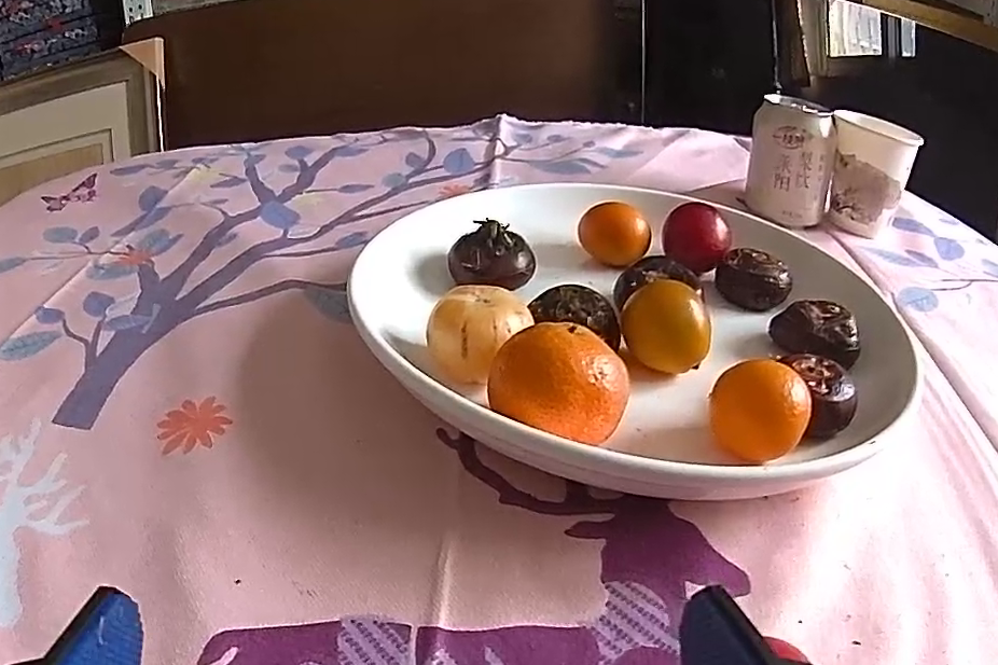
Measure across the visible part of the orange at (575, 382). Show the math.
True size ≈ 4.5 cm
Opposite edges: (496, 354), (627, 401)
Apparent size = √((627 − 496)² + (401 − 354)²) = 139 px
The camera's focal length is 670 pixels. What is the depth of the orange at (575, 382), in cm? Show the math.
Depth = focal length × true size / apparent size = 670 × 4.5 / 139 = 21.7 cm
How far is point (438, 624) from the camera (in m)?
0.181
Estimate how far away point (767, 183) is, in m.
0.407
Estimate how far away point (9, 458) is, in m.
0.243
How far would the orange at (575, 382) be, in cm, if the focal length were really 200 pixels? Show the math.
Depth = focal length × true size / apparent size = 200 × 4.5 / 139 = 6.5 cm
